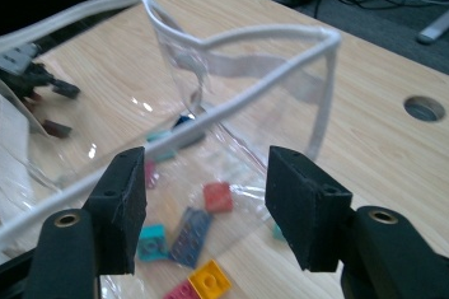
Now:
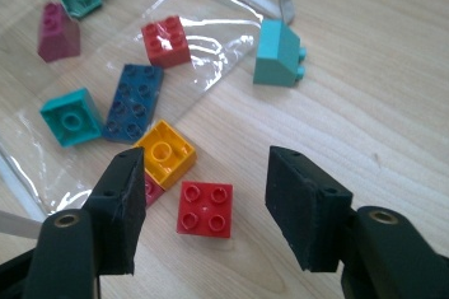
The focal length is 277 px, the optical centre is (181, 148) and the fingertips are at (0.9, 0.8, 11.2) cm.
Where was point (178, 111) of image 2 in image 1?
[220, 248]
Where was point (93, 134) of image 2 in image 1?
[162, 255]
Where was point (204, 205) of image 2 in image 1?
out of view
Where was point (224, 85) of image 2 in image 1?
[252, 235]
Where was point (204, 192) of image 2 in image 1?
out of view
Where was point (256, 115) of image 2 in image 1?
[273, 262]
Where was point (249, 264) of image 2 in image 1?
out of view
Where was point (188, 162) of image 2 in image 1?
[226, 292]
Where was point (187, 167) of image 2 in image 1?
[224, 294]
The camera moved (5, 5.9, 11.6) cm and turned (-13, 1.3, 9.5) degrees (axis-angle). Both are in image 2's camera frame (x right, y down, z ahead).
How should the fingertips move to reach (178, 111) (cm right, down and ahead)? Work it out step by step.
Match in image 1: (220, 248)
Lens distortion: small
With the camera's turn undone = (220, 248) rotated by (13, -1.3, -9.5) degrees = (222, 175)
Parallax in y = 175 − 111 = 64 px
Pixels from centre = 175 − 148 = 27 px
Depth = (focal length × move down − pixels from centre × move ahead) / parallax = (277 × 5.9 − 27 × 11.6) / 64 = (1634.3 − 313.2) / 64 = 1321.1 / 64 = 20.6 cm
Right of the camera = (x − centre x) × depth / focal length = (178 − 181) × 20.6 / 277 = -0.2 cm
Down from the camera = (y − centre y) × depth / focal length = (111 − 148) × 20.6 / 277 = -2.8 cm
Offset = (right, down, depth) − fingertips = (-0.2, -2.8, 20.6) − (0.9, 0.8, 11.2) = (-1.1, -3.6, 9.4) cm
Between the fingers? no
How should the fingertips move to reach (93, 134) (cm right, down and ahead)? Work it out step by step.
Match in image 1: (162, 255)
Lens distortion: small
With the camera's turn undone = (162, 255) rotated by (13, -1.3, -9.5) degrees = (169, 190)
Parallax in x = 169 − 93 = 76 px
Pixels from centre = 169 − 181 = -12 px
Depth = (focal length × move right − pixels from centre × move ahead) / parallax = (277 × 5 − (-12) × 11.6) / 76 = (1385 − (-139.2)) / 76 = 1524.2 / 76 = 20.1 cm
Right of the camera = (x − centre x) × depth / focal length = (93 − 181) × 20.1 / 277 = -6.4 cm
Down from the camera = (y − centre y) × depth / focal length = (134 − 148) × 20.1 / 277 = -1.0 cm
Offset = (right, down, depth) − fingertips = (-6.4, -1.0, 20.1) − (0.9, 0.8, 11.2) = (-7.3, -1.8, 8.9) cm
Between the fingers? no
